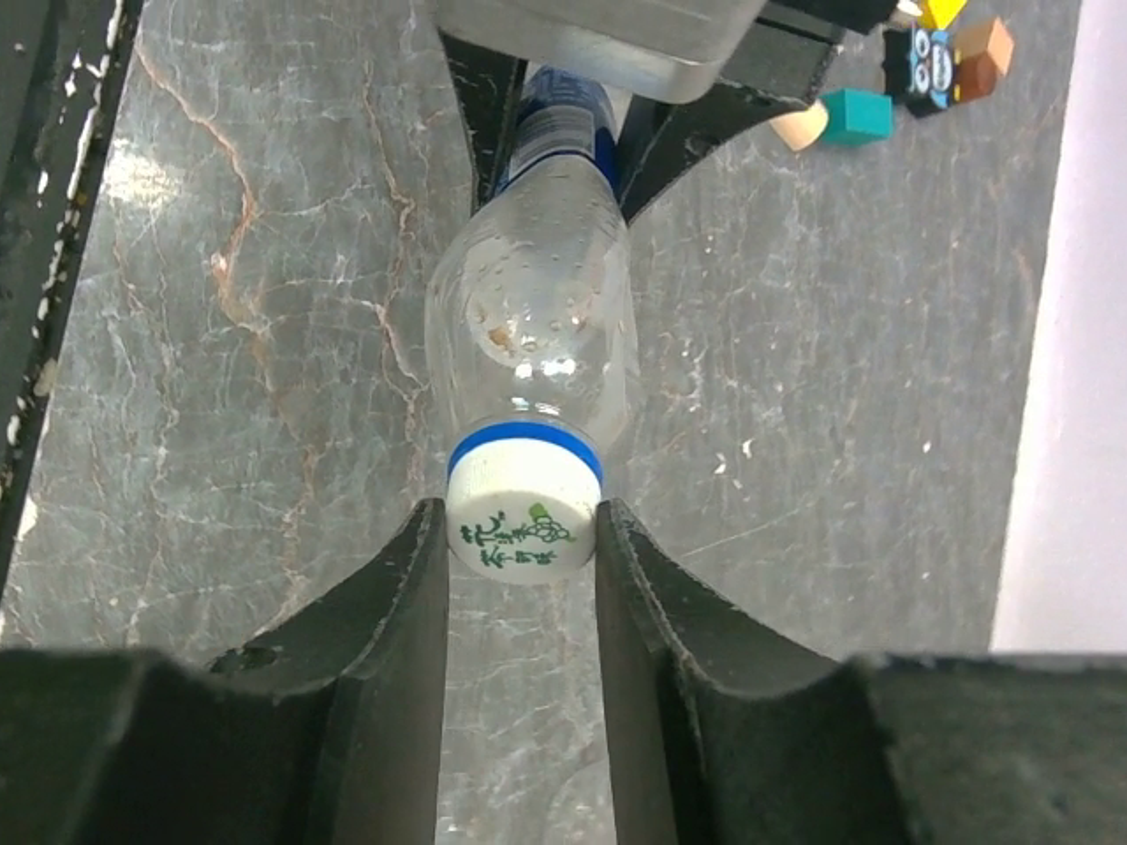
Operator: With the camera at the origin and axes x right, y down, z forward, what are the coordinates of the label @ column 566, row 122 in millimetres?
Robot: (9, -83, 208)
Operator: in camera coordinates (x right, y down, z forward), what is the position of the bottle? use millimetres.
Robot: (-1, -24, 161)
